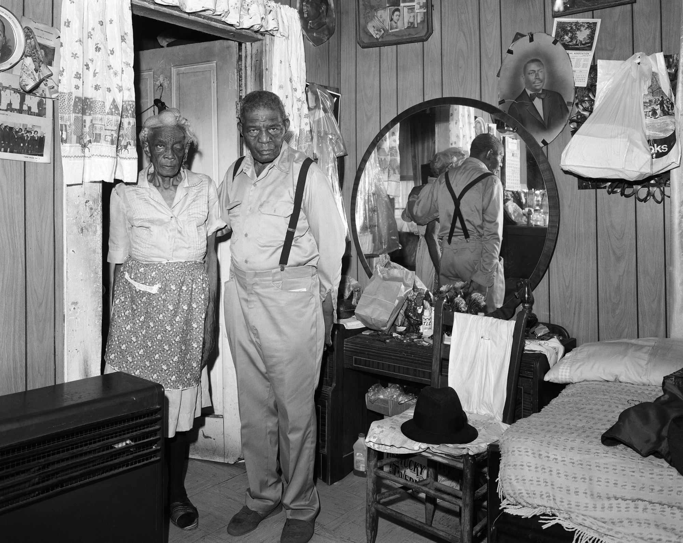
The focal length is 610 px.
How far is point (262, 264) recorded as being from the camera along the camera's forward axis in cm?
268

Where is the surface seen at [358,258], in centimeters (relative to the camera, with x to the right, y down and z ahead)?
(12, -9, 406)

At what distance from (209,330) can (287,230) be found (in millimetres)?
691

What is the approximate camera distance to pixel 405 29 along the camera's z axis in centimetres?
376

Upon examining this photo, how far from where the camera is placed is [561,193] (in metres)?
3.24

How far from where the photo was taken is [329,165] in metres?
3.87

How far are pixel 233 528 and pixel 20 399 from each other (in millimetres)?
1186

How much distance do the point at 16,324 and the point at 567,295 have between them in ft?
8.64

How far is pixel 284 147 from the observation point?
9.23ft

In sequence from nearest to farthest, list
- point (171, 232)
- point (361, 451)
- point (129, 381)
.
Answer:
point (129, 381) < point (171, 232) < point (361, 451)

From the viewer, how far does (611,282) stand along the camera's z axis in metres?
3.11

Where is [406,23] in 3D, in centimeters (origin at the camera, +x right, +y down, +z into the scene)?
(40, -153, 375)

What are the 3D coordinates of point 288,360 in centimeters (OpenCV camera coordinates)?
(-24, 39, 269)

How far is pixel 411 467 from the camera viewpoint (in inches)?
127

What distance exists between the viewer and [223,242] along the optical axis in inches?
145

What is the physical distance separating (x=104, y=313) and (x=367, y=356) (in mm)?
1559

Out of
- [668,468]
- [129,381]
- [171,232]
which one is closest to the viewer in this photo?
[668,468]

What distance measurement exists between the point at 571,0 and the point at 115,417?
2922 millimetres

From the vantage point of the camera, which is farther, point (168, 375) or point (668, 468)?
point (168, 375)

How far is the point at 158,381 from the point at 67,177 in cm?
97

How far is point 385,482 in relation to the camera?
3.38 meters

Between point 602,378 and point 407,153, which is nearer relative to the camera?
point 602,378
